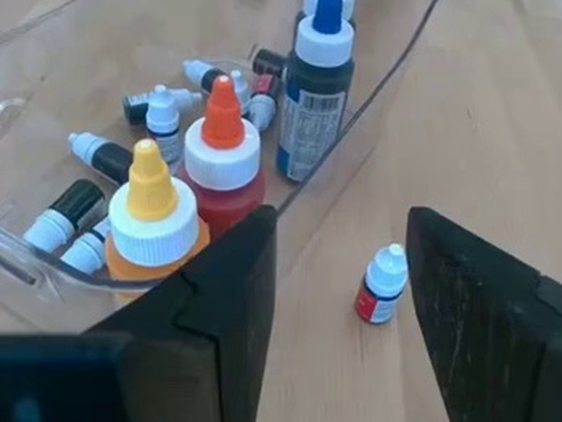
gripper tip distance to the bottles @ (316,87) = 16 cm
